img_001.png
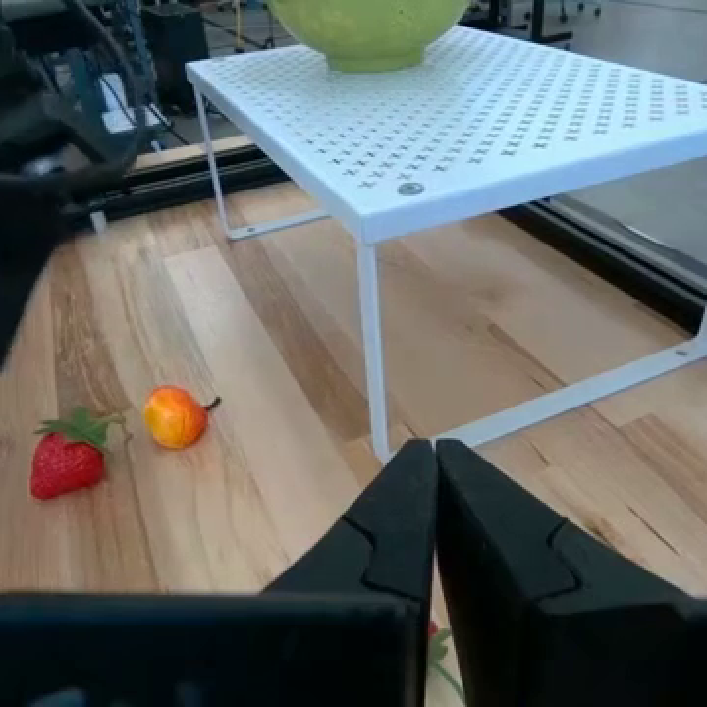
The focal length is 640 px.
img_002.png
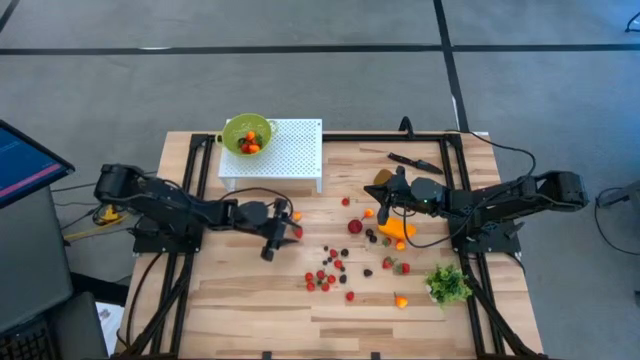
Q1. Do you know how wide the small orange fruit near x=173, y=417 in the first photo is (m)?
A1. approx. 0.033 meters

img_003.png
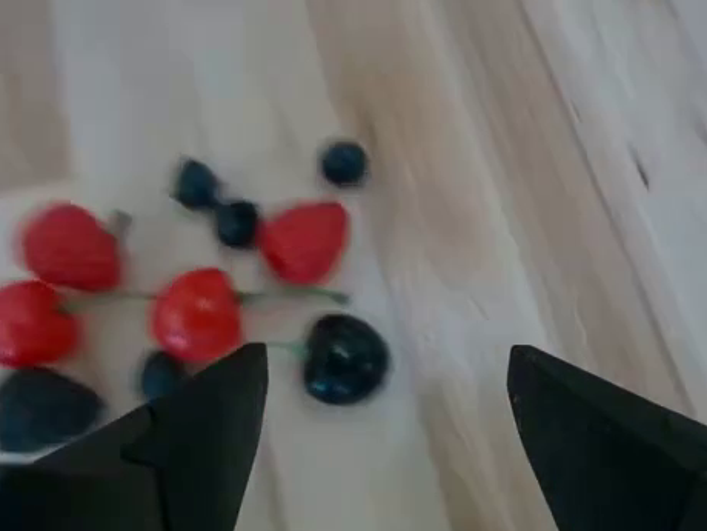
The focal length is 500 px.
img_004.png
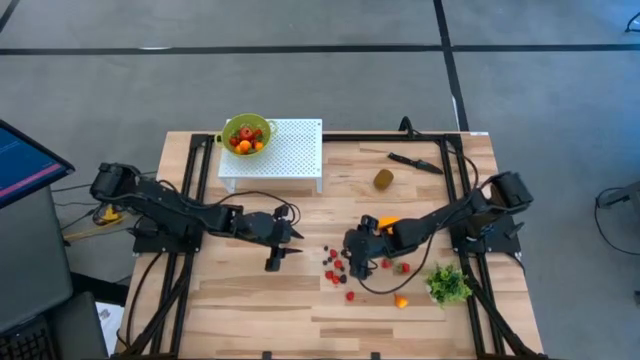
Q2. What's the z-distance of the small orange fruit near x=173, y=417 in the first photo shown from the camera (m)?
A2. approx. 0.325 meters

